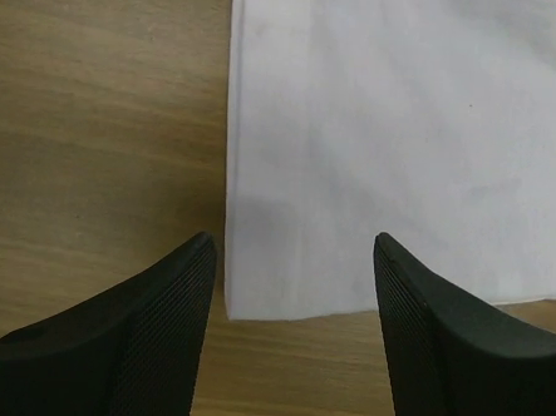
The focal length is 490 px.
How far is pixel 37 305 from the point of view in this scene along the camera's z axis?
0.191 meters

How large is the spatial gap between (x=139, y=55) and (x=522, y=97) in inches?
6.01

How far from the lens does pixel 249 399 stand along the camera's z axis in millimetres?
210

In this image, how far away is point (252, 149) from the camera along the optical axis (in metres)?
0.188

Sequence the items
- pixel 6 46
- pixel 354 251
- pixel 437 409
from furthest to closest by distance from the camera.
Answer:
pixel 354 251 > pixel 6 46 > pixel 437 409

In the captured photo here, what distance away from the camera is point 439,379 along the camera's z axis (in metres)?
0.070

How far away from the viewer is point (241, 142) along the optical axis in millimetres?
187

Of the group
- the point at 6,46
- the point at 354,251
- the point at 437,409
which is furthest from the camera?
the point at 354,251

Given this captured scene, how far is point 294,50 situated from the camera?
18.1 cm

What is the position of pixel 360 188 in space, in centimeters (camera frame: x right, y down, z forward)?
(3.3, -0.8, 19.6)

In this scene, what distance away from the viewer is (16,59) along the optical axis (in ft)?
0.565

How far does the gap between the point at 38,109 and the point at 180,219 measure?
6.3 centimetres

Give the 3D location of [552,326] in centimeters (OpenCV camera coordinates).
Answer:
(12.8, 5.5, 22.1)

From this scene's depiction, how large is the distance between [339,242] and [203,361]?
0.239 feet

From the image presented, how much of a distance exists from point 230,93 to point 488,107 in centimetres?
10.5

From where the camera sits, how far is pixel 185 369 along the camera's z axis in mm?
117

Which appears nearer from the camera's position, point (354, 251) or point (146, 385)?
point (146, 385)

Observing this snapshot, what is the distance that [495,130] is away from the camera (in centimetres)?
19.8

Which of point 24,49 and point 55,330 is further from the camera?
point 24,49

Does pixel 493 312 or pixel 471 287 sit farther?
pixel 471 287

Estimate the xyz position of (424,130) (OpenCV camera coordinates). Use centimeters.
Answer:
(5.9, -3.1, 19.4)

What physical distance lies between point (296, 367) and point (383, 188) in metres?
0.084

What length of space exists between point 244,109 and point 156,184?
0.142 ft
